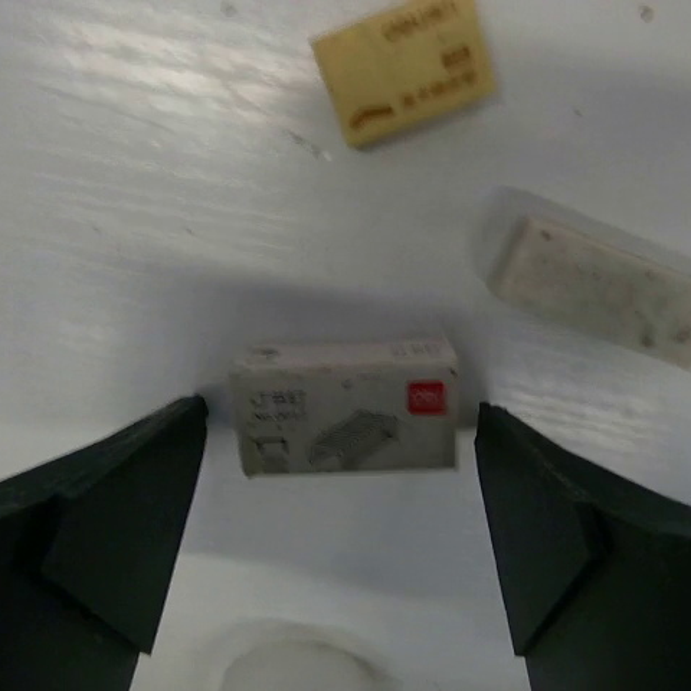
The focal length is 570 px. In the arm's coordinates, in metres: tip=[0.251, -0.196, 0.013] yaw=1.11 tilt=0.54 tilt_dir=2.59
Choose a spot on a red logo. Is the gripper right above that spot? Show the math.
Red logo: at (426, 398)
Where the gripper would land: (335, 414)
Gap right in the image ≈ 0.021 m
Gap up in the image ≈ 0.012 m
Image right, in the arm's axes = (cos(yaw), sin(yaw)) = (cos(1.11), sin(1.11)) = (0.445, 0.896)
Image up, in the arm's axes = (-sin(yaw), cos(yaw)) = (-0.896, 0.445)
Move = gap right × image right + gap up × image up = 0.021 × (0.445, 0.896) + 0.012 × (-0.896, 0.445) = (-0.001, 0.024) m
Goal = tip + move = (0.251, -0.196) + (-0.001, 0.024) = (0.250, -0.172) m
Distance to move = √((-0.001)² + 0.024²) = 0.024 m
Lined up (within 0.02 m)? 0.024 ≥ 0.02, so no
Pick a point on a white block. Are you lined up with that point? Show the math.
White block: at (606, 281)
Where the gripper would land: (335, 414)
Gap right in the image ≈ 0.063 m
Gap up in the image ≈ 0.038 m
Image right, in the arm's axes = (cos(yaw), sin(yaw)) = (cos(1.11), sin(1.11)) = (0.445, 0.896)
Image up, in the arm's axes = (-sin(yaw), cos(yaw)) = (-0.896, 0.445)
Move = gap right × image right + gap up × image up = 0.063 × (0.445, 0.896) + 0.038 × (-0.896, 0.445) = (-0.006, 0.073) m
Goal = tip + move = (0.251, -0.196) + (-0.006, 0.073) = (0.245, -0.123) m
Distance to move = √((-0.006)² + 0.073²) = 0.073 m
Lined up (within 0.02 m)? 0.073 ≥ 0.02, so no
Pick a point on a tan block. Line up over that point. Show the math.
Tan block: at (402, 69)
Where the gripper would land: (335, 414)
Gap right in the image ≈ 0.014 m
Gap up in the image ≈ 0.080 m
Image right, in the arm's axes = (cos(yaw), sin(yaw)) = (cos(1.11), sin(1.11)) = (0.445, 0.896)
Image up, in the arm's axes = (-sin(yaw), cos(yaw)) = (-0.896, 0.445)
Move = gap right × image right + gap up × image up = 0.014 × (0.445, 0.896) + 0.080 × (-0.896, 0.445) = (-0.065, 0.048) m
Goal = tip + move = (0.251, -0.196) + (-0.065, 0.048) = (0.186, -0.148) m
Distance to move = √((-0.065)² + 0.048²) = 0.081 m
Already lined up (within 0.02 m)? 0.081 ≥ 0.02, so no
